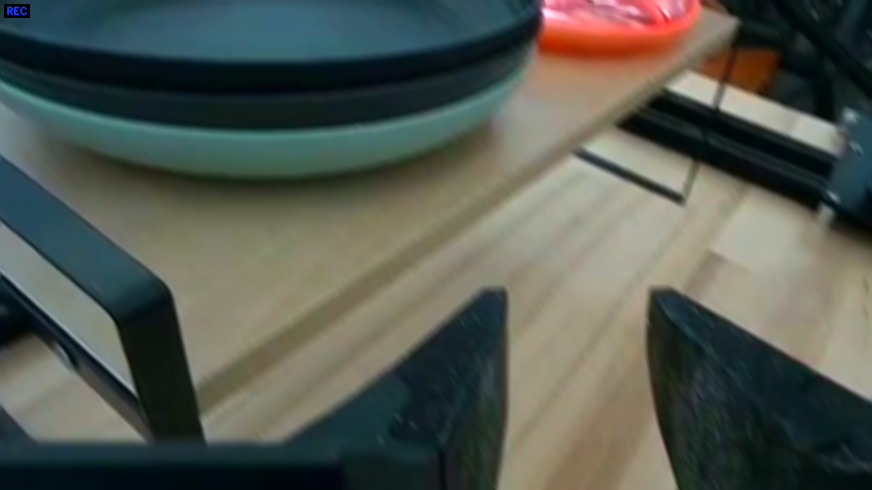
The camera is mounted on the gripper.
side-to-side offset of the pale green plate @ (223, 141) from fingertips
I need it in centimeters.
Estimate: 9.0 centimetres left.
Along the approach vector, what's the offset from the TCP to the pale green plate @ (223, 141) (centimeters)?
7.0 centimetres forward.
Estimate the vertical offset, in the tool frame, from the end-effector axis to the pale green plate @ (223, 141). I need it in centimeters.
It's 1.5 centimetres up.
